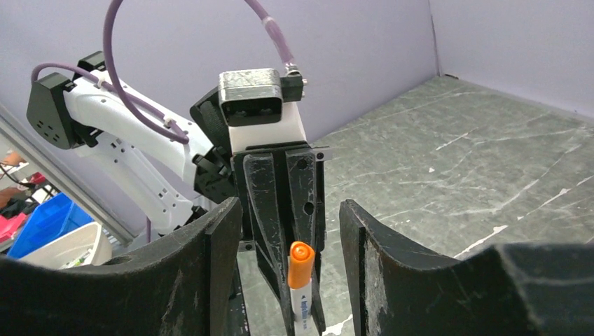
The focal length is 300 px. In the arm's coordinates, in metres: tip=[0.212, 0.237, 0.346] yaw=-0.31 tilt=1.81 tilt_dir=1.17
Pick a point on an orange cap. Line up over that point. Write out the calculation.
Orange cap: at (302, 251)
Spot straight below the gripper: below the image
Offset right in the image ≈ -0.002 m
Offset up in the image ≈ -0.012 m (as if seen from straight overhead; perspective puts the point's pixel above the landing spot)
Image right, in the arm's axes = (cos(yaw), sin(yaw)) = (cos(-0.31), sin(-0.31)) = (0.952, -0.305)
Image up, in the arm's axes = (-sin(yaw), cos(yaw)) = (0.305, 0.952)
Move = offset right * image right + offset up * image up = -0.002 * (0.952, -0.305) + (-0.012) * (0.305, 0.952) = (-0.006, -0.011) m
Target = tip + move = (0.212, 0.237) + (-0.006, -0.011) = (0.206, 0.226) m
Distance to move = sqrt((-0.006)^2 + (-0.011)^2) = 0.013 m
Lined up before the move (within 0.02 m)? 0.013 < 0.02, so yes
